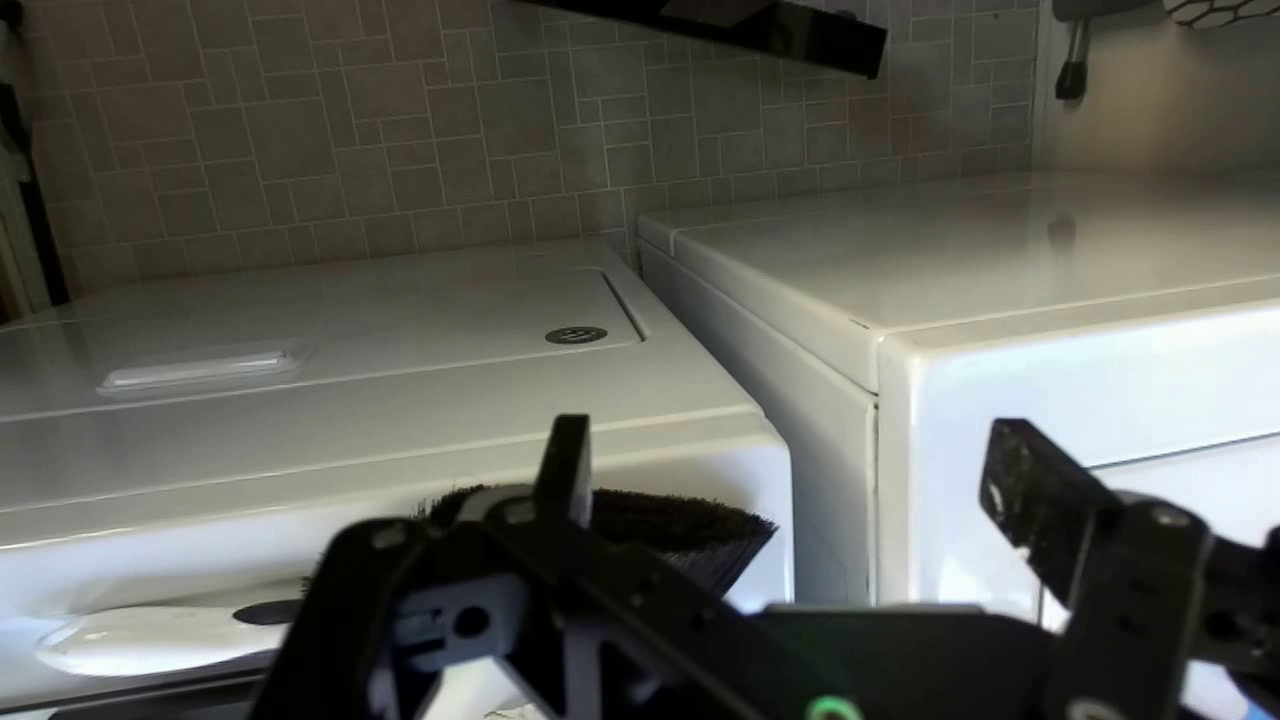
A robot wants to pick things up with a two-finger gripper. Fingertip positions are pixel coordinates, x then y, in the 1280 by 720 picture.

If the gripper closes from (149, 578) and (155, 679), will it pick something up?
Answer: Yes

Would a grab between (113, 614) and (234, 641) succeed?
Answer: No

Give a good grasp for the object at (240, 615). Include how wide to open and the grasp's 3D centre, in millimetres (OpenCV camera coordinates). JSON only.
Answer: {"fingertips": [[166, 582], [183, 672]], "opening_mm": 46, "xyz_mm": [-215, 122, 336]}

